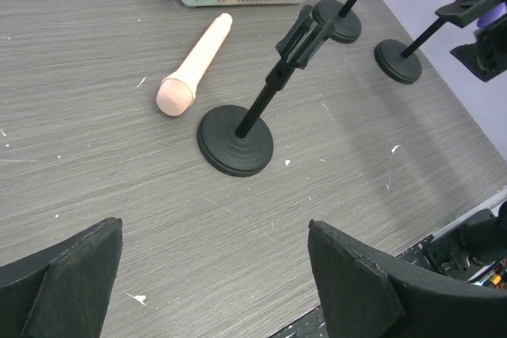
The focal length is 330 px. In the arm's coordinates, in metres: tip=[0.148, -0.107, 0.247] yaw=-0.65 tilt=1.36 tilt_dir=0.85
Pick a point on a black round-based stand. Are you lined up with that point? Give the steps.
Black round-based stand: pixel (239, 155)
Where the gripper would land, going straight down: (146, 298)
Offset right in the picture ≈ 0.102 m
Offset up in the picture ≈ 0.186 m
Picture right, in the arm's axes = (cos(yaw), sin(yaw)) = (cos(-0.65), sin(-0.65)) = (0.796, -0.605)
Picture up, in the arm's axes = (-sin(yaw), cos(yaw)) = (0.605, 0.796)
Move = offset right × picture right + offset up × picture up = 0.102 × (0.796, -0.605) + 0.186 × (0.605, 0.796) = (0.194, 0.086) m
Target = tip + move = (0.148, -0.107) + (0.194, 0.086) = (0.342, -0.021) m
Distance to move = √(0.194² + 0.086²) = 0.212 m
Lined up (within 0.02 m)? 0.212 ≥ 0.02, so no
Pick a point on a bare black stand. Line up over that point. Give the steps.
Bare black stand: pixel (234, 135)
Where the gripper would land, going straight down: (146, 298)
Offset right in the picture ≈ 0.096 m
Offset up in the picture ≈ 0.216 m
Picture right, in the arm's axes = (cos(yaw), sin(yaw)) = (cos(-0.65), sin(-0.65)) = (0.796, -0.605)
Picture up, in the arm's axes = (-sin(yaw), cos(yaw)) = (0.605, 0.796)
Move = offset right × picture right + offset up × picture up = 0.096 × (0.796, -0.605) + 0.216 × (0.605, 0.796) = (0.207, 0.114) m
Target = tip + move = (0.148, -0.107) + (0.207, 0.114) = (0.355, 0.007) m
Distance to move = √(0.207² + 0.114²) = 0.236 m
Lined up already (within 0.02 m)? 0.236 ≥ 0.02, so no
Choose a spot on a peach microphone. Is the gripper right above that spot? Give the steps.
Peach microphone: pixel (178, 87)
Where the gripper would land, going straight down: (146, 298)
Offset right in the picture ≈ 0.010 m
Offset up in the picture ≈ 0.253 m
Picture right, in the arm's axes = (cos(yaw), sin(yaw)) = (cos(-0.65), sin(-0.65)) = (0.796, -0.605)
Picture up, in the arm's axes = (-sin(yaw), cos(yaw)) = (0.605, 0.796)
Move = offset right × picture right + offset up × picture up = 0.010 × (0.796, -0.605) + 0.253 × (0.605, 0.796) = (0.161, 0.195) m
Target = tip + move = (0.148, -0.107) + (0.161, 0.195) = (0.309, 0.088) m
Distance to move = √(0.161² + 0.195²) = 0.253 m
Lined up (within 0.02 m)? 0.253 ≥ 0.02, so no
